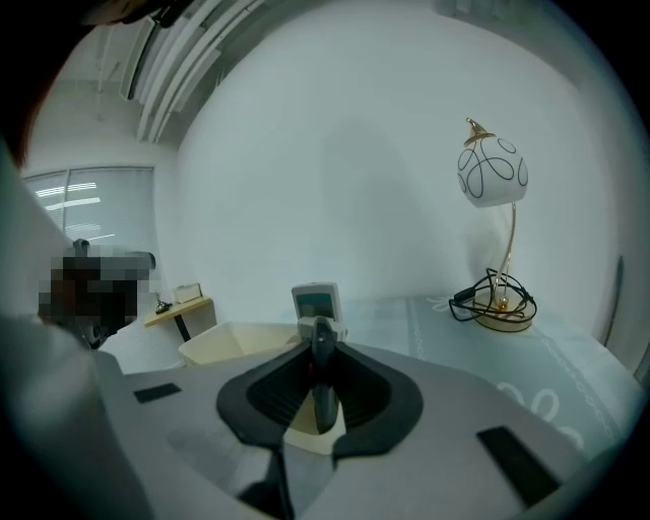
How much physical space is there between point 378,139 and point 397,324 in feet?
1.787

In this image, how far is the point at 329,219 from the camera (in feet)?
1.749

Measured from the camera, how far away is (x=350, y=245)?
517mm

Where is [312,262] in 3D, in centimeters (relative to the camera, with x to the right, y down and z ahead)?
(-4.8, -0.7, 59.9)

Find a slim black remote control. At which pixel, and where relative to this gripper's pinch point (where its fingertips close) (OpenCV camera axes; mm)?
(323, 391), offset (6, 32, -21)

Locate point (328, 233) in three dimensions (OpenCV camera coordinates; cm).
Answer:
(1.5, -11.3, 54.5)

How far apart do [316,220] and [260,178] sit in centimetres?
37.5

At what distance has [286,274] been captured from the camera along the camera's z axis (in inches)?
26.36

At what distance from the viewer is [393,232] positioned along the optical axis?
44.6 centimetres

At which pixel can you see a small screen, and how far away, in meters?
(316, 302), 0.172 meters

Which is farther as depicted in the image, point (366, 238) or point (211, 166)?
point (211, 166)

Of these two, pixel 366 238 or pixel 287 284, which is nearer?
pixel 366 238

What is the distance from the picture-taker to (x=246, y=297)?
33.79 inches

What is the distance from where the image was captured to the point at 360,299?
0.535 meters

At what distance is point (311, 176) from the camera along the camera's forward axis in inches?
20.78

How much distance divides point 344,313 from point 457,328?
11.72 inches

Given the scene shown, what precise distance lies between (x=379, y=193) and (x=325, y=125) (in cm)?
34.0

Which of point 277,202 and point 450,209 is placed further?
point 277,202

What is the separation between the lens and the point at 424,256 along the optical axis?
417mm
